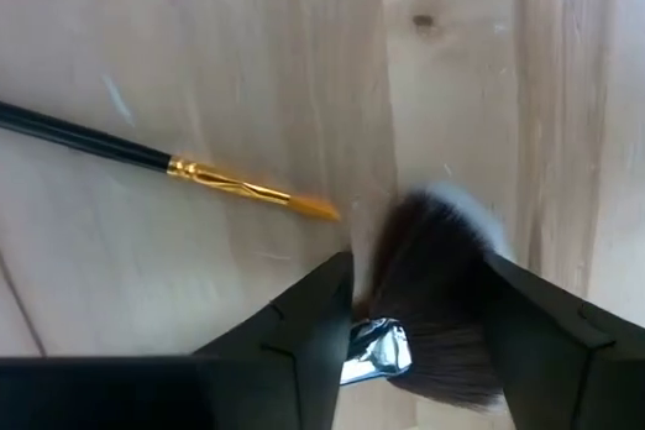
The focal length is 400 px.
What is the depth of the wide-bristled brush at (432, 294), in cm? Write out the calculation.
True span ≈ 6.1 cm
Opposite edges: (425, 396), (440, 182)
Span in pixels = √((440 - 425)² + (396 - 182)²) = 215 px
Depth = focal length · true span / span in pixels = 400 · 6.1 / 215 = 11.3 cm
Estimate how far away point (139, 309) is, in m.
0.099
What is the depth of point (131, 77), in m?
0.081
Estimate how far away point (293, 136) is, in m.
0.091
